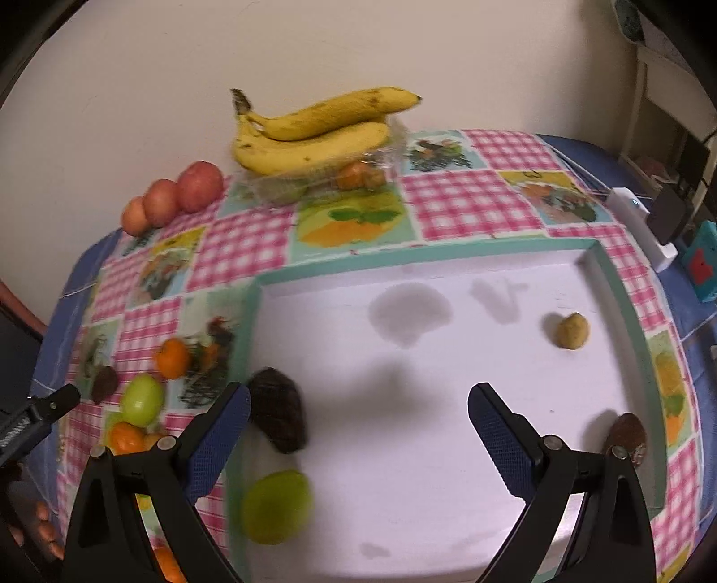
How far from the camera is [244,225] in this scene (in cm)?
29.0

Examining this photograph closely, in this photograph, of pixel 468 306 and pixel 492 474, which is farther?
pixel 468 306

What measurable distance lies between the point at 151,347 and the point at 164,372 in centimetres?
6.9

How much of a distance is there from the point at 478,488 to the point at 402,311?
131mm

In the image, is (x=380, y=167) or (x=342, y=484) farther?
(x=380, y=167)

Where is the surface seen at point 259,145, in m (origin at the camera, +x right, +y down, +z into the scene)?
(-0.101, -0.168, 0.235)

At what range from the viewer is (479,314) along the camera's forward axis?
0.181 metres

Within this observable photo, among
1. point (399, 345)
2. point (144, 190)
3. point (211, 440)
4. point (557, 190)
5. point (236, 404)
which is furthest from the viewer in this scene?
point (144, 190)

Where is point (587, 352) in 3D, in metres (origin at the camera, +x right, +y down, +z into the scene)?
(0.169, 0.033, 0.147)

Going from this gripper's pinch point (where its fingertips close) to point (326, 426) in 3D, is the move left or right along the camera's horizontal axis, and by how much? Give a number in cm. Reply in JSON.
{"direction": "left", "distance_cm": 2.0}

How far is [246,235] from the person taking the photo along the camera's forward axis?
0.905 feet

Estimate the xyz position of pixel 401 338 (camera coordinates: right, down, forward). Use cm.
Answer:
(3.0, 2.0, 18.3)

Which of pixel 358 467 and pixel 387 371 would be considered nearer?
pixel 358 467

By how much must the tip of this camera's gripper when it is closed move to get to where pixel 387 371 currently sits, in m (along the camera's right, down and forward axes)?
(0.018, 0.004, 0.044)

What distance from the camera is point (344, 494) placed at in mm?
138

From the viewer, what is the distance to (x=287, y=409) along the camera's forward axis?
0.147 metres

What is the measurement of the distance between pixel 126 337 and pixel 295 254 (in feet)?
0.773

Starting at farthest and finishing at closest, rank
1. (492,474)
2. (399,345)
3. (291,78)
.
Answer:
1. (291,78)
2. (399,345)
3. (492,474)

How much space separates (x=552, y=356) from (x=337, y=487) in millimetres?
166

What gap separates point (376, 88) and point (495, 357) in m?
0.284

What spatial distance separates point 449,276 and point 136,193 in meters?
0.574

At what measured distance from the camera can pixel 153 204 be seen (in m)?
0.314

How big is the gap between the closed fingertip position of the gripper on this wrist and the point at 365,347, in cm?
5.6

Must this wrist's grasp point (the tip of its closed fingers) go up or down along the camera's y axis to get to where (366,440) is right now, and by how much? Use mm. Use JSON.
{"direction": "down", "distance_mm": 44}

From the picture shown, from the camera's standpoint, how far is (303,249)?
0.242m

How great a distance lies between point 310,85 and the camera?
28.8 centimetres

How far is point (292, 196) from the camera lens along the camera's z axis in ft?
0.901
